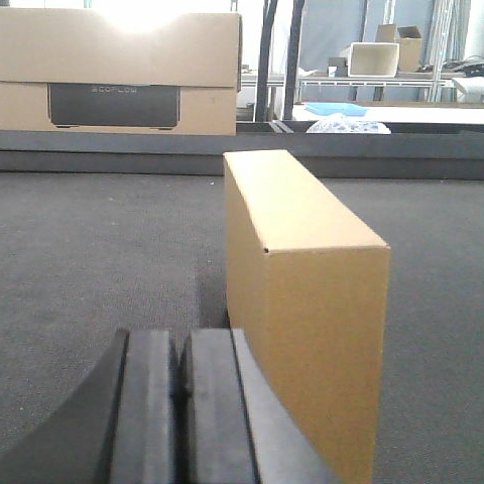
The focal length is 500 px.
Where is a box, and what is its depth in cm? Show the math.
Position in the image: (68, 71)
Opposite edges: (108, 131), (111, 20)
Size in pixels = √((111 − 108)² + (131 − 20)²) = 111 px
Physical size ≈ 19.5 cm
Depth = focal length × physical size ÷ size in pixels = 500 × 19.5 ÷ 111 = 87.8 cm
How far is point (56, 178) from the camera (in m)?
0.91
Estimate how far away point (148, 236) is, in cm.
63.7
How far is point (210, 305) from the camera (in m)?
0.47
